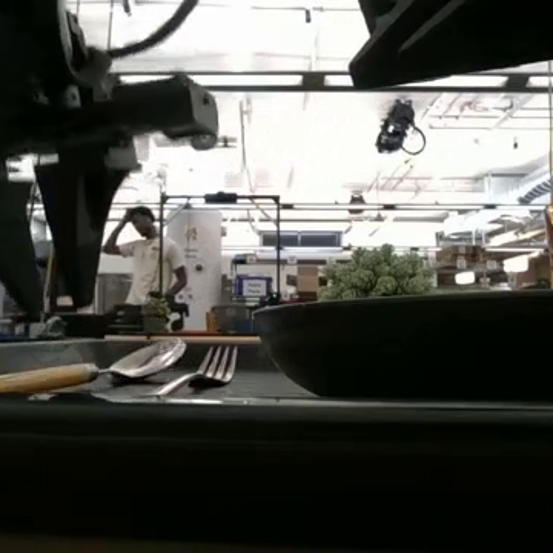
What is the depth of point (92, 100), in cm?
25.2
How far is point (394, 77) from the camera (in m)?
0.21
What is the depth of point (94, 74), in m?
0.26
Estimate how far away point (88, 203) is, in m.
0.24
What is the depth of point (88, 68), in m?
0.25
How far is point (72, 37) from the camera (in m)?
0.25
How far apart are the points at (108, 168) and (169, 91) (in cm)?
5.0
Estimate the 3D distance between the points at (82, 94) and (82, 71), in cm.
1.2
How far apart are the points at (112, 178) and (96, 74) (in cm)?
5.6
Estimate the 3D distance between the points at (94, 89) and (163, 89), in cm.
7.5
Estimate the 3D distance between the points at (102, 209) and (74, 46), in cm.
8.5
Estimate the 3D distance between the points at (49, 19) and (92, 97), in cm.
4.0
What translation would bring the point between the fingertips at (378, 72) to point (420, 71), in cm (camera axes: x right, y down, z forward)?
1.2, 0.5, -1.3
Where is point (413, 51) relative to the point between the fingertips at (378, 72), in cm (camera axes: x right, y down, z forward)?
0.8, -0.1, -1.6
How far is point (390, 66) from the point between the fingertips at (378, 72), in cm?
2.1
